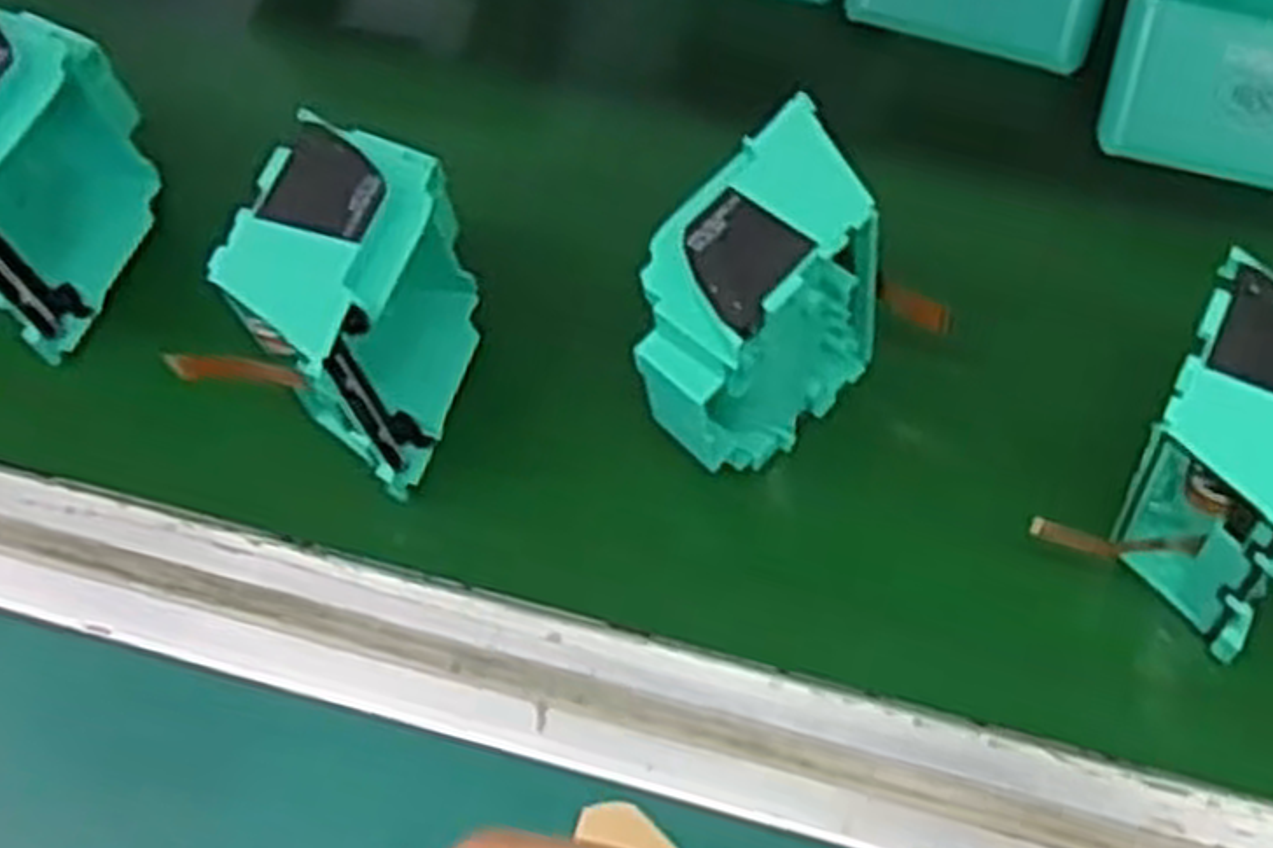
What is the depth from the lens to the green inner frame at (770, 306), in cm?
36.6
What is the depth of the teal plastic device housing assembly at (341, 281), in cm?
37.5
